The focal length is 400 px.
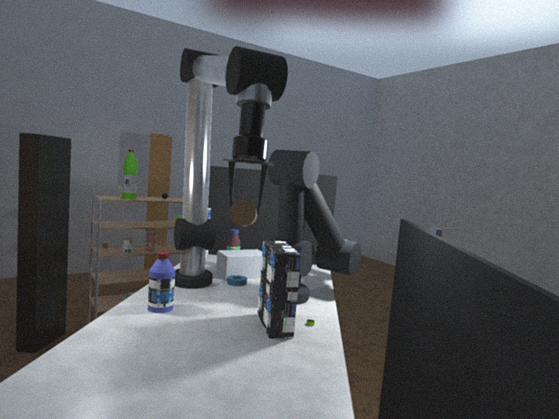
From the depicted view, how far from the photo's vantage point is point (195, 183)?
4.056 feet

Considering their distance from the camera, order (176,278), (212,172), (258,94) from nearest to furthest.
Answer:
1. (258,94)
2. (176,278)
3. (212,172)

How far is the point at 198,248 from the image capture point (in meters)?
1.249

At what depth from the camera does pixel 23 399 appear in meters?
0.620

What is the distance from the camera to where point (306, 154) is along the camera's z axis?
1.104m

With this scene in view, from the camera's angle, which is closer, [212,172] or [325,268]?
[325,268]

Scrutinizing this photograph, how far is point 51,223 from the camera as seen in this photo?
224.3 centimetres

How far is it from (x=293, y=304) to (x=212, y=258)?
80.7 cm

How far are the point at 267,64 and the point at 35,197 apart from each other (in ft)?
5.950

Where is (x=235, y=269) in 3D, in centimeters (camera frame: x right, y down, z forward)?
(-15.3, 20.6, 136.6)

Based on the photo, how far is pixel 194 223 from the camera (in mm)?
1238

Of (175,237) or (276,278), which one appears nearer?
(276,278)

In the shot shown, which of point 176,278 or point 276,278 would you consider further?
point 176,278

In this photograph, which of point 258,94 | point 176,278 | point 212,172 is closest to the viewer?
point 258,94

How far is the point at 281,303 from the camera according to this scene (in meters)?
0.911

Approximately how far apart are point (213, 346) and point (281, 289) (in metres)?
0.193

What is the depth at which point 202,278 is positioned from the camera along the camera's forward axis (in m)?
1.240

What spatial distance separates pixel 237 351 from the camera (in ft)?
2.748

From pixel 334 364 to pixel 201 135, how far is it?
778 mm

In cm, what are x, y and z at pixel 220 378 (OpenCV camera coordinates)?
(-10.8, 31.0, 72.5)

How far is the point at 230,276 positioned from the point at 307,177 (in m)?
0.453

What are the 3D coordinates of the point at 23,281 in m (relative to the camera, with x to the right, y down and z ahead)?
(-1.400, 0.395, 2.166)

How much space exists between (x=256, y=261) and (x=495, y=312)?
80.8cm
